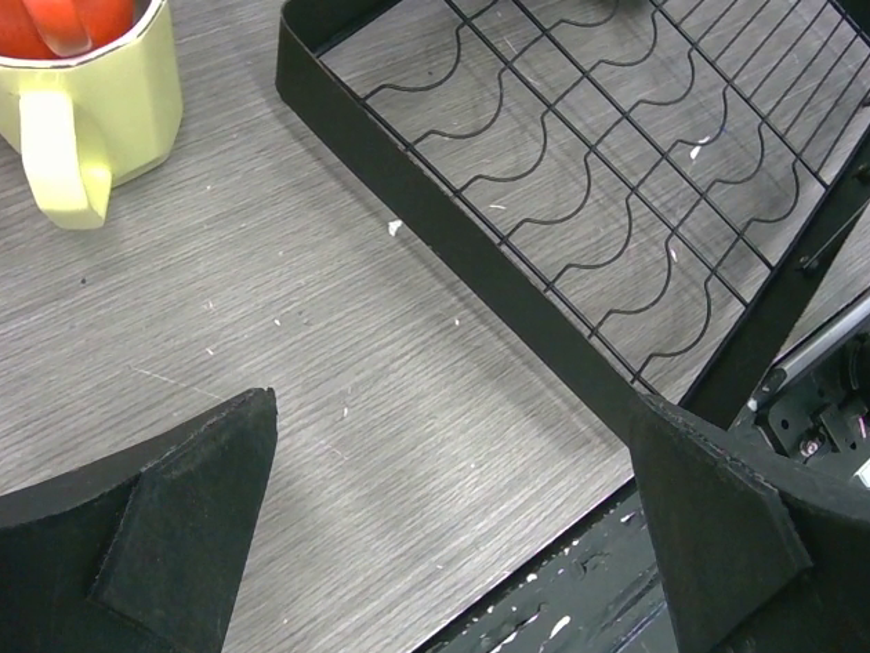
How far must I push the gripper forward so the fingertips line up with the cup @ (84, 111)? approx. 4.5 in
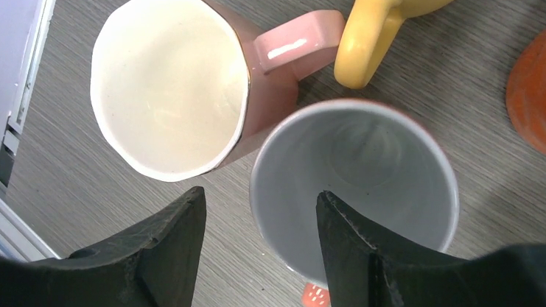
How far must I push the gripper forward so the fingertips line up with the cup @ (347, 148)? approx. 2.6 in
